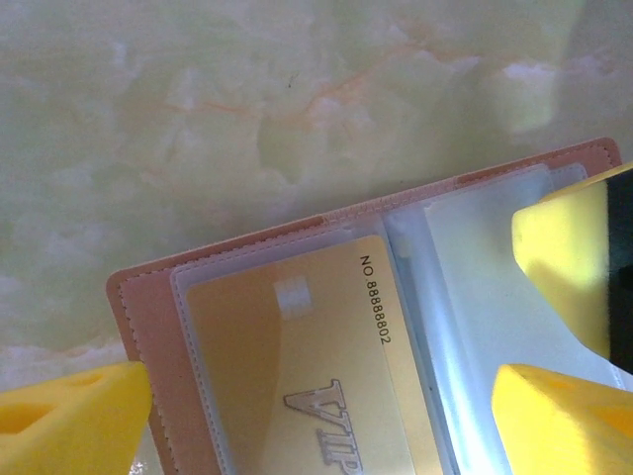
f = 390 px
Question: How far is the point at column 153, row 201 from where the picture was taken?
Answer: 108 mm

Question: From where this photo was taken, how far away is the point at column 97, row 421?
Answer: 73 mm

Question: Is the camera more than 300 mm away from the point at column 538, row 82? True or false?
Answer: False

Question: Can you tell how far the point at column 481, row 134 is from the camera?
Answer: 123 mm

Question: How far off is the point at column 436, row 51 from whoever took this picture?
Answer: 122 mm

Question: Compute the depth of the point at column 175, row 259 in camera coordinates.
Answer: 103 mm

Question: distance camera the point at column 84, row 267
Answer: 105 mm

